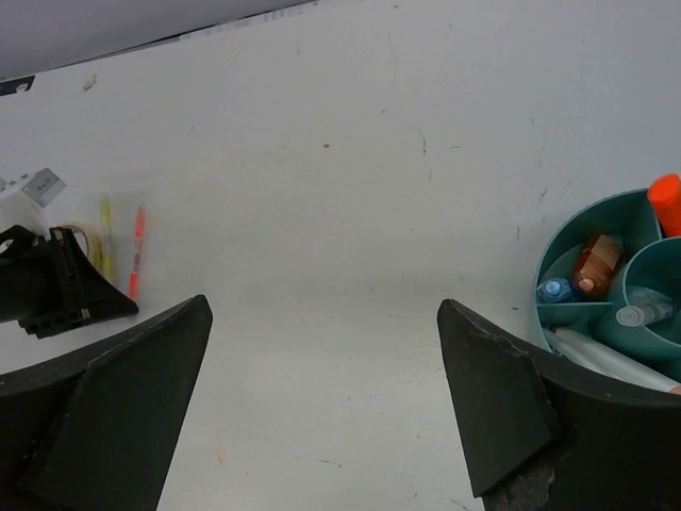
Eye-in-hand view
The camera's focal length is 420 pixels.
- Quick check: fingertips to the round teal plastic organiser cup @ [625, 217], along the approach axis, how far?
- 12.4 cm along the approach axis.
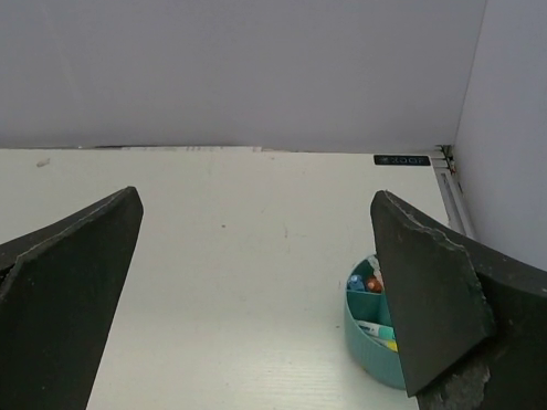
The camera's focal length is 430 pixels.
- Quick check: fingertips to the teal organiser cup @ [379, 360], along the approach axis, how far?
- 4.3 cm along the approach axis.
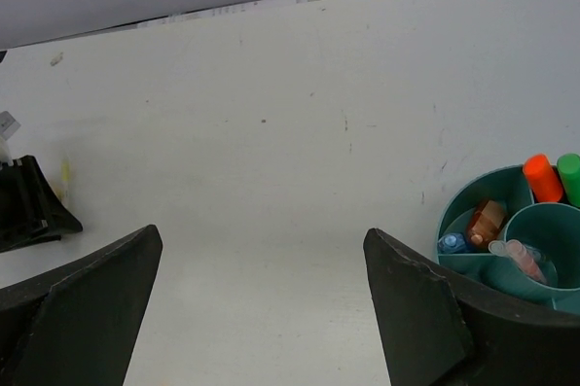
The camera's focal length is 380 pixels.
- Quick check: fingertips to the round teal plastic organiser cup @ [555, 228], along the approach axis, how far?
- 8.3 cm along the approach axis.
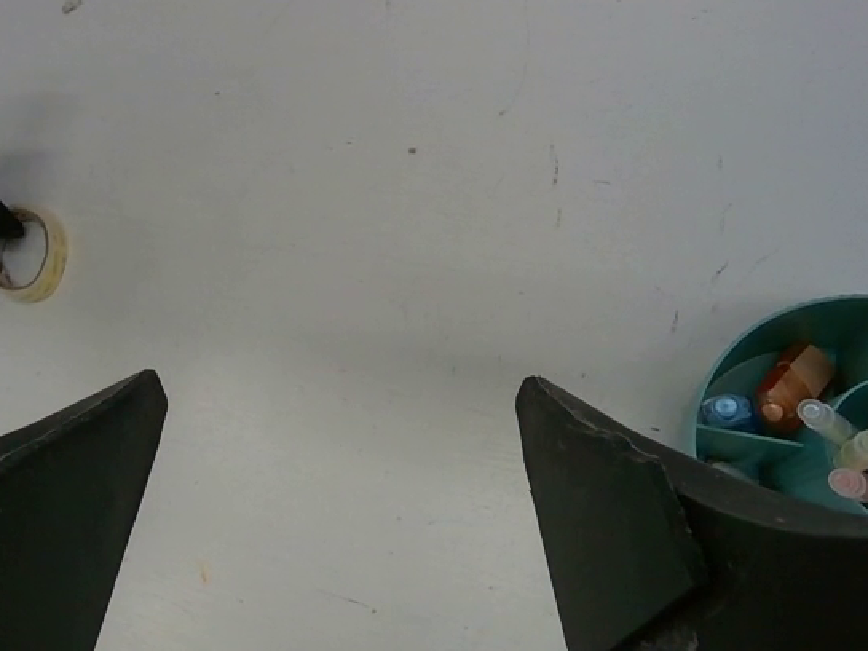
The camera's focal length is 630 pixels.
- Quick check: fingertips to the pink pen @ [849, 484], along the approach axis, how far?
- 0.6 cm along the approach axis.
